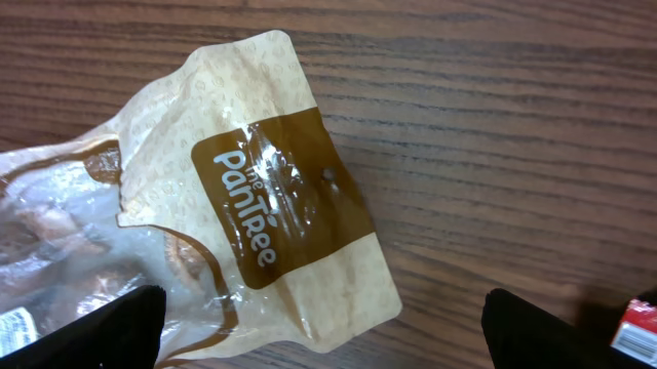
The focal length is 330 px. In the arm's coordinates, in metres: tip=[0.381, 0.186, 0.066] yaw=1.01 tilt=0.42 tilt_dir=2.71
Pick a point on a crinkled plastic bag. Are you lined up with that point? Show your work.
Crinkled plastic bag: pixel (197, 201)
Going straight down, the gripper lands at: (333, 256)
Offset right in the picture ~ -0.060 m
Offset up in the picture ~ 0.025 m
Picture right, in the arm's axes = (cos(yaw), sin(yaw)) = (cos(1.01), sin(1.01)) = (0.532, 0.847)
Picture up, in the arm's axes = (-sin(yaw), cos(yaw)) = (-0.847, 0.532)
Move = offset right * picture right + offset up * picture up = -0.060 * (0.532, 0.847) + 0.025 * (-0.847, 0.532) = (-0.053, -0.038) m
Target = tip + move = (0.381, 0.186) + (-0.053, -0.038) = (0.328, 0.148) m
Distance to move = sqrt((-0.053)**2 + (-0.038)**2) = 0.065 m
Lined up (within 0.02 m)? 0.065 >= 0.02, so no
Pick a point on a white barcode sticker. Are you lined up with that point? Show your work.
White barcode sticker: pixel (16, 322)
Going straight down, the gripper lands at: (333, 256)
Offset right in the picture ~ -0.145 m
Offset up in the picture ~ -0.031 m
Picture right, in the arm's axes = (cos(yaw), sin(yaw)) = (cos(1.01), sin(1.01)) = (0.532, 0.847)
Picture up, in the arm's axes = (-sin(yaw), cos(yaw)) = (-0.847, 0.532)
Move = offset right * picture right + offset up * picture up = -0.145 * (0.532, 0.847) + (-0.031) * (-0.847, 0.532) = (-0.051, -0.139) m
Target = tip + move = (0.381, 0.186) + (-0.051, -0.139) = (0.330, 0.047) m
Distance to move = sqrt((-0.051)**2 + (-0.139)**2) = 0.148 m
Lined up (within 0.02 m)? 0.148 >= 0.02, so no
